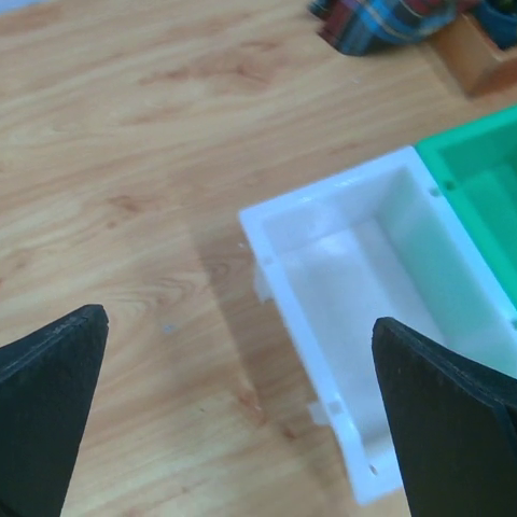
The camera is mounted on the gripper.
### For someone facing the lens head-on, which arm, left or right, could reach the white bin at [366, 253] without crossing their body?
Left

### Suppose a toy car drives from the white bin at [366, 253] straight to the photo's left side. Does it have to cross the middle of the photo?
Yes

